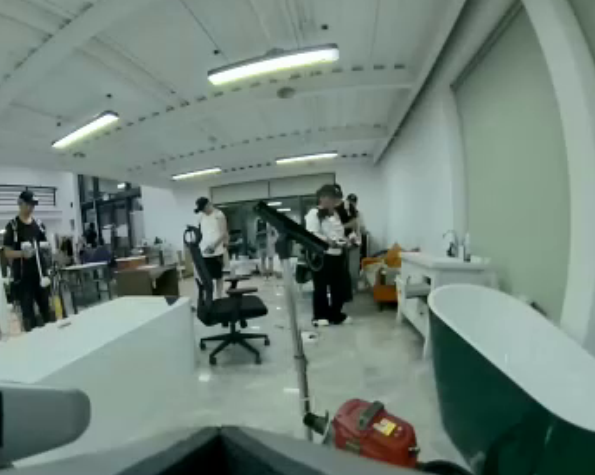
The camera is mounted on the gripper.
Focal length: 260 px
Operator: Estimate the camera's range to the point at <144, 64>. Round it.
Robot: 2.2 m.
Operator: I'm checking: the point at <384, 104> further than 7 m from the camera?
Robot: Nope.
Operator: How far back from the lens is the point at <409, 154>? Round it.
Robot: 4.1 m.
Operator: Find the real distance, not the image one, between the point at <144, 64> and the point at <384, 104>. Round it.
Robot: 3.4 m.
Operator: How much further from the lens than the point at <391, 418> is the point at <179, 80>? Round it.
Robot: 2.0 m.
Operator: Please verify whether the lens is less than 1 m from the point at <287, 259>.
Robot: Yep.
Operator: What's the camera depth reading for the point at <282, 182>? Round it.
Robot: 5.6 m.
